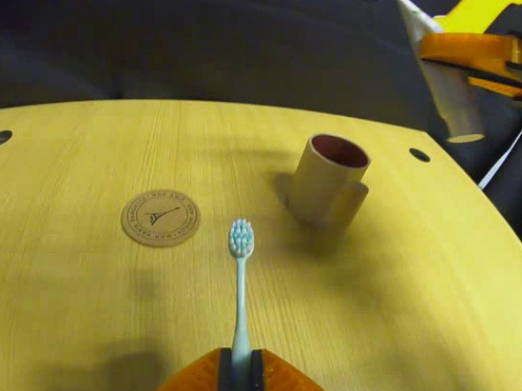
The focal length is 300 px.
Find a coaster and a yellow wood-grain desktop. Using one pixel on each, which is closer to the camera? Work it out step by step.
Coaster: at (160, 217), depth ≈ 33.2 cm
Yellow wood-grain desktop: at (16, 300), depth ≈ 22.0 cm
Compare the depths: 22.0 < 33.2
Closer to the camera: yellow wood-grain desktop
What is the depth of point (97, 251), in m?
0.284
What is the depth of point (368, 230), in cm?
37.2
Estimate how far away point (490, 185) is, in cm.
72.3
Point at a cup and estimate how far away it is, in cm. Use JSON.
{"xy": [330, 179], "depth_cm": 31.3}
